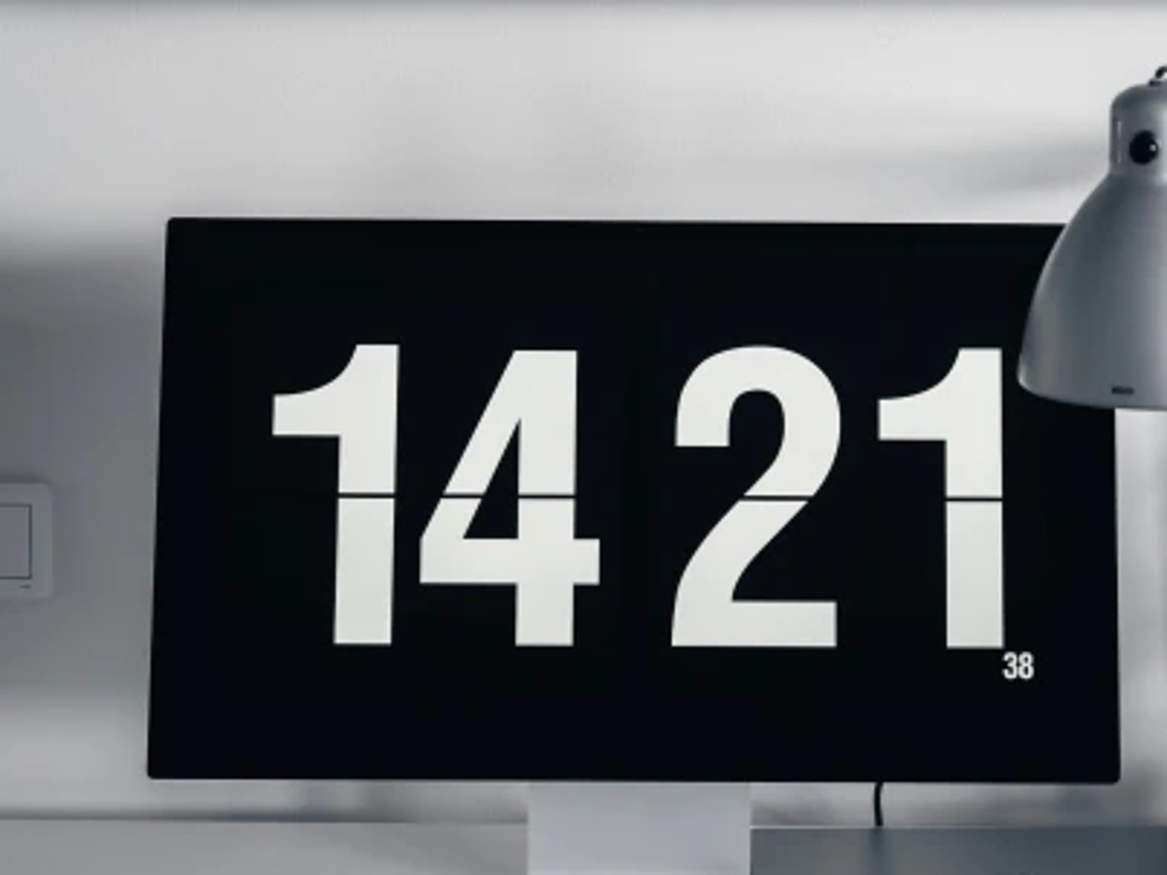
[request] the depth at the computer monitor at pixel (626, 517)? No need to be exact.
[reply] about 201 cm
